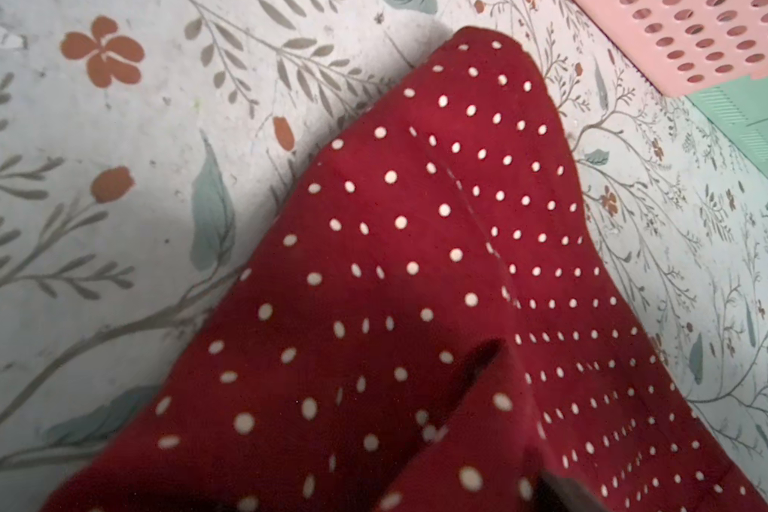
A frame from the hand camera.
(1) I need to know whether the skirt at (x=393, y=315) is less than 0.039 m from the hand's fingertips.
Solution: no
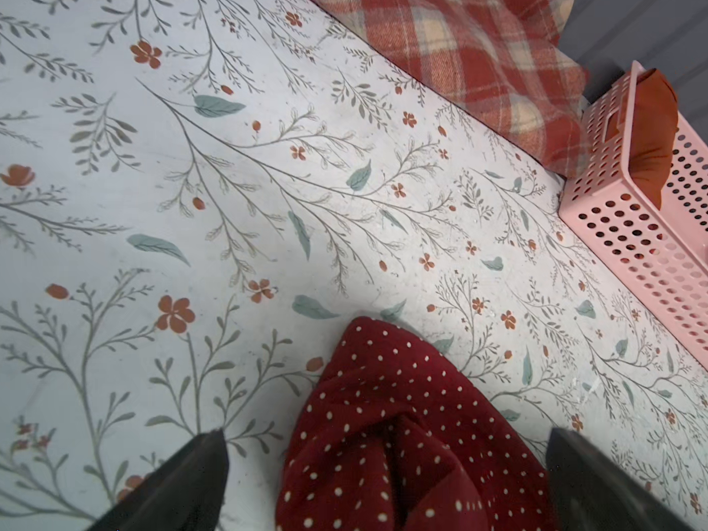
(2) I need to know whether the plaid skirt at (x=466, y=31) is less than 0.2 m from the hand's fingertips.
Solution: no
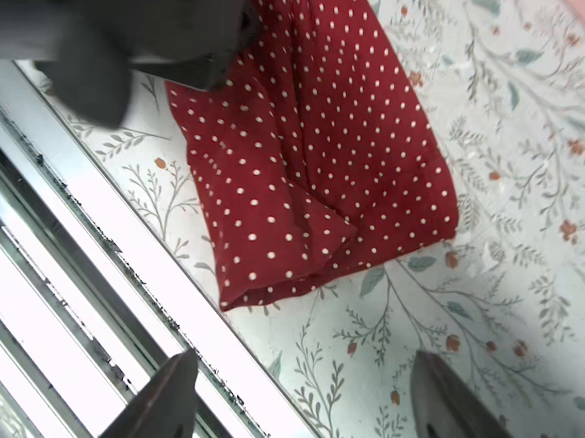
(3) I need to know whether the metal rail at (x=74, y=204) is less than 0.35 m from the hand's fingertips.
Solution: yes
